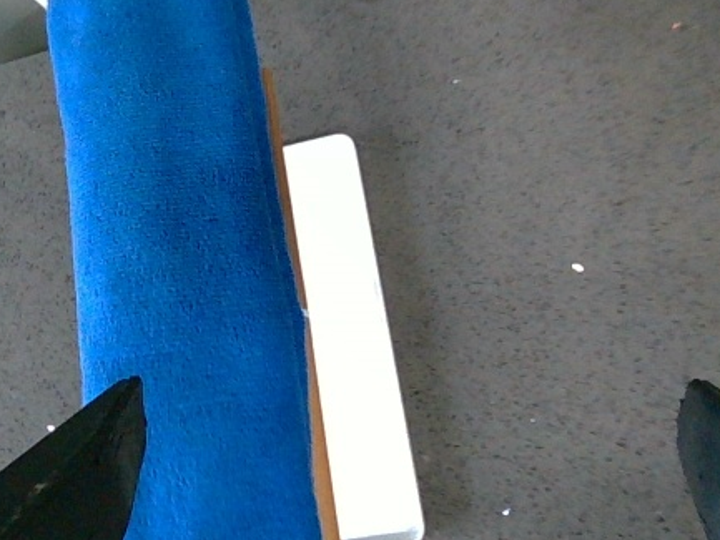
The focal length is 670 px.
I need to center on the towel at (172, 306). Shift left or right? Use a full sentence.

The side of the gripper that the towel is on is the left.

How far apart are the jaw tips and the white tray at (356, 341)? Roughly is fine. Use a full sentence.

The white tray lies roughly 289 millimeters from the fingertips.

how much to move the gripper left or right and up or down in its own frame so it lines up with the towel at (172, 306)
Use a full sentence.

The sideways and vertical offset from the gripper's axis to the towel at (172, 306) is 72 millimeters to the left and 65 millimeters down.

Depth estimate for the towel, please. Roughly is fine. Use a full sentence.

Seen from the camera, the towel lies at a depth of 243 millimeters.

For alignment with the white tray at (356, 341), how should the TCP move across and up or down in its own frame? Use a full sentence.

To line the gripper up with the white tray at (356, 341) in its own frame, it should move 2 millimeters to the left and 164 millimeters down.

